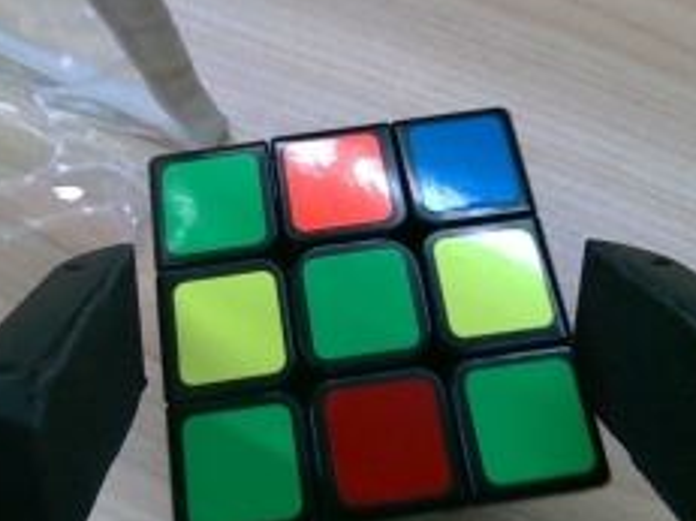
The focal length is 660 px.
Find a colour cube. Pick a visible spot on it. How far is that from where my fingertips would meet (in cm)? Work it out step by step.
Where the fingertips would meet: at (352, 272), depth ≈ 11.2 cm
Colour cube: at (375, 393), depth ≈ 8.6 cm
Ahead = object depth − fingertip depth = 8.6 − 11.2 = -2.6 cm
Right of the fingertips ≈ 0.1 cm
Down from the fingertips ≈ 1.4 cm
Total distance = √(ahead² + right² + down²) = √((-2.6)² + 0.1² + 1.4²) = 3.0 cm
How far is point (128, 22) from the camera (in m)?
0.10
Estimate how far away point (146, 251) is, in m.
0.15
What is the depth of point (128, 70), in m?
0.17
